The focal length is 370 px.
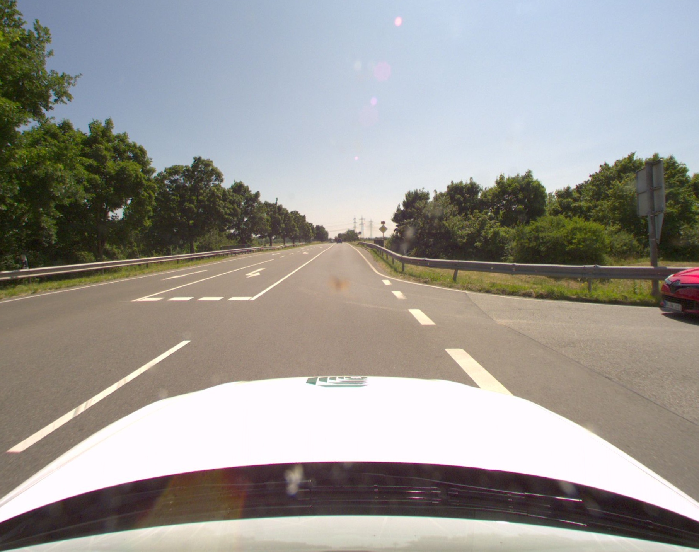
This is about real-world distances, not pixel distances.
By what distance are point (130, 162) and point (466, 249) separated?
2795cm

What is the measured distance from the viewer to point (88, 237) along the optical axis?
20.6 metres

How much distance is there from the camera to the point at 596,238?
88.7 feet

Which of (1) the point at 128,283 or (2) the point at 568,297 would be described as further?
(1) the point at 128,283

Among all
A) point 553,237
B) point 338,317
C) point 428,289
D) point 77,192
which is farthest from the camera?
point 553,237

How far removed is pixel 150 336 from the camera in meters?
6.09

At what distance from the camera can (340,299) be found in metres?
9.76

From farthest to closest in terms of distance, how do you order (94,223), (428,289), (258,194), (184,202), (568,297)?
(258,194) → (184,202) → (94,223) → (428,289) → (568,297)

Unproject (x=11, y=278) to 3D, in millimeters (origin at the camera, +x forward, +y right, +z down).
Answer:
(11978, -11210, 94)

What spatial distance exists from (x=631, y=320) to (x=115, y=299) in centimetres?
1188

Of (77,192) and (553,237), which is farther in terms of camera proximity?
(553,237)

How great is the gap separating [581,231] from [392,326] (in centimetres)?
2723

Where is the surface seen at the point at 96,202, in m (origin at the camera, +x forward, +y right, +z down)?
(19.07, -13.52, -3.84)

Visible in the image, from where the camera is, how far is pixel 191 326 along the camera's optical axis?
21.8 ft

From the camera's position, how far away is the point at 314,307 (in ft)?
28.3

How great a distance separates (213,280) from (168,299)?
4660 mm

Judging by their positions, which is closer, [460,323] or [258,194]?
[460,323]

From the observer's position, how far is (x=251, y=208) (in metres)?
50.4

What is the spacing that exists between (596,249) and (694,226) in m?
11.2

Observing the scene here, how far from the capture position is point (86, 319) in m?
7.38

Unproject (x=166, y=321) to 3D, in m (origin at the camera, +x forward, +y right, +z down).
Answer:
(7.25, -3.56, 0.86)

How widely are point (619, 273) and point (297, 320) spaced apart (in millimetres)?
7774

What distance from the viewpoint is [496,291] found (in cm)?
1109
